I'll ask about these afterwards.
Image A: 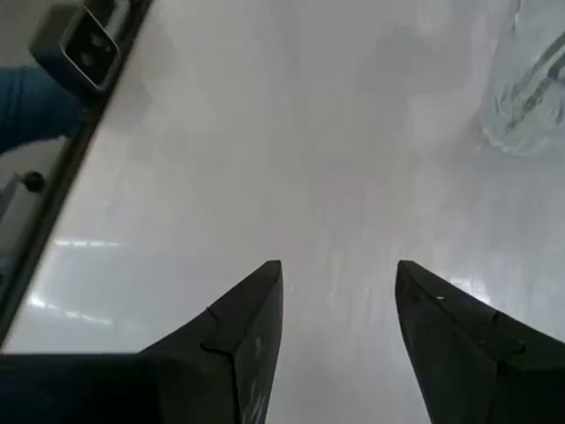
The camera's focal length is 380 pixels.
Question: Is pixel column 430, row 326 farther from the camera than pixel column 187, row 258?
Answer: No

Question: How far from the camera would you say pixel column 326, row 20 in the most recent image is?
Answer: 0.299 m

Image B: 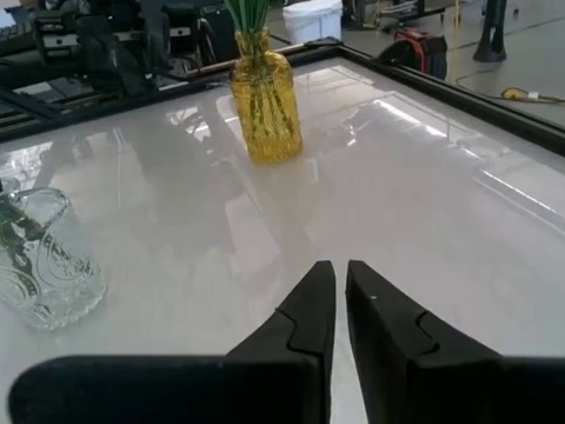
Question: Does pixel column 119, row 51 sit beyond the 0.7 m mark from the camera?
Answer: No

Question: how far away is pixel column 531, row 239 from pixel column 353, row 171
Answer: 0.167 m

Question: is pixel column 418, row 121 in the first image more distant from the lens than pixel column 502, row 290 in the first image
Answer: Yes

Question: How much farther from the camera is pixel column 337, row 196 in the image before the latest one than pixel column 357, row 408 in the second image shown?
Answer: 0.053 m

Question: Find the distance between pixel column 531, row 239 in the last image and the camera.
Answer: 0.255 m

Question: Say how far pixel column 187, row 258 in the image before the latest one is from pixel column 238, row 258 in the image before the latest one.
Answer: 0.032 m

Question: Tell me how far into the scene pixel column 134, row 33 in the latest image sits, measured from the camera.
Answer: 0.479 m

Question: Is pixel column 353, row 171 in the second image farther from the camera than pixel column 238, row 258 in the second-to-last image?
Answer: Yes

